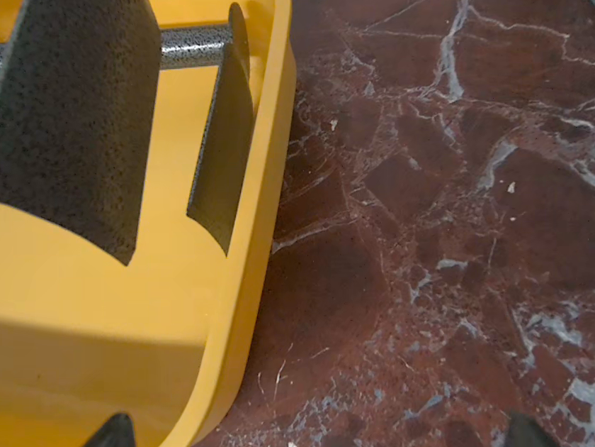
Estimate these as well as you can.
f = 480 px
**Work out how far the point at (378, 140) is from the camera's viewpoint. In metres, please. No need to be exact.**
0.27 metres

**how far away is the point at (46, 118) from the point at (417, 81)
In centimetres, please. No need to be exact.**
21 centimetres

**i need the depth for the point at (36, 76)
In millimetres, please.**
121 millimetres

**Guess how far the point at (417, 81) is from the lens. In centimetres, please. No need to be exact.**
27 centimetres

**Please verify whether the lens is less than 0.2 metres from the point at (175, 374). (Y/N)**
N

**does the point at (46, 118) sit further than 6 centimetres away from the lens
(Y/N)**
Y

